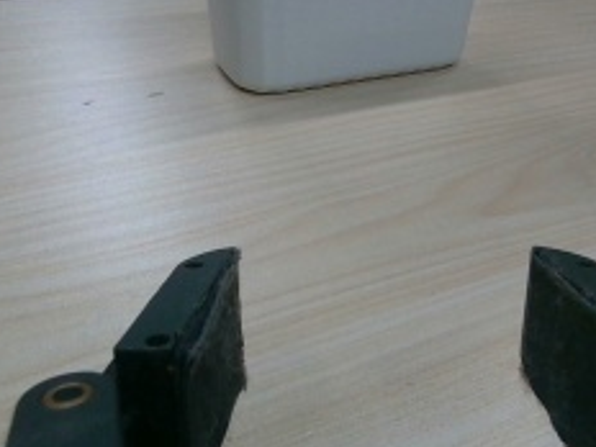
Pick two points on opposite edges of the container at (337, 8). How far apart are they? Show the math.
True size ≈ 14.0 cm
Edge pixels: (211, 15), (468, 15)
Size in the image = 468 − 211 = 257 px
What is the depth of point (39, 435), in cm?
6.0
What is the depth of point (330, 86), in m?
0.304
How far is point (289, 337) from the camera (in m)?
0.164
